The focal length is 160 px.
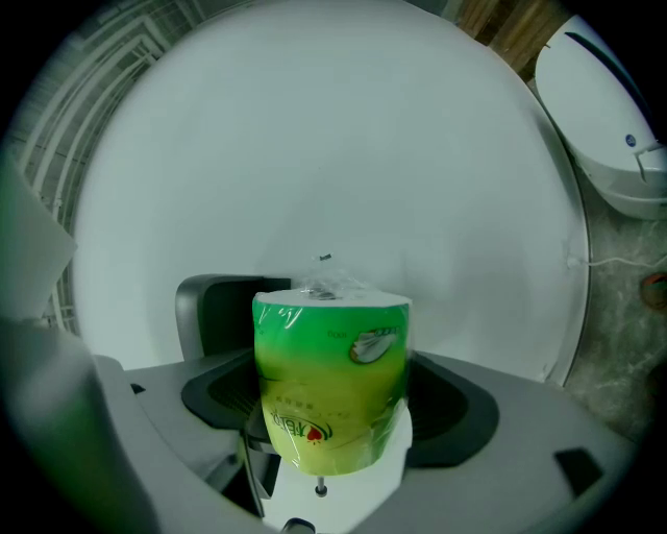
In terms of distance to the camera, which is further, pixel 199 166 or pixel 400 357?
pixel 199 166

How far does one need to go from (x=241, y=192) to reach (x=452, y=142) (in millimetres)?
290

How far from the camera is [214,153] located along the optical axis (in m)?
0.157

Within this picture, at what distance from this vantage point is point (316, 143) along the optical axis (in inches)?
6.17

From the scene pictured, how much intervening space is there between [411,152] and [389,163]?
0.120ft

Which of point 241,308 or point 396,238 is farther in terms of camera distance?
point 396,238

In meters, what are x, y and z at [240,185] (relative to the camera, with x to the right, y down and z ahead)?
(-0.111, -0.099, 0.159)

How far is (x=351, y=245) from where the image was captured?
0.526 ft

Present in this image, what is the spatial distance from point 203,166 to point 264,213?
13.1 cm

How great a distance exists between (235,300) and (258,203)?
0.110m

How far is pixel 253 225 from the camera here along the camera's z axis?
16.1 centimetres

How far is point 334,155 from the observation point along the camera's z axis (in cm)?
15.7

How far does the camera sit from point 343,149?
0.514ft

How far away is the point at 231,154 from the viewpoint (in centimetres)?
15.8

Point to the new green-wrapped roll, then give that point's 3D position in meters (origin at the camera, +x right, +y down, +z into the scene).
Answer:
(331,381), at (0.000, 0.039, 0.047)

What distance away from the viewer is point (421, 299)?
0.529 ft

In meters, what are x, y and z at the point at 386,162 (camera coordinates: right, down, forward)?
(0.061, -0.123, 0.157)

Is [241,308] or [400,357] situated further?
[241,308]
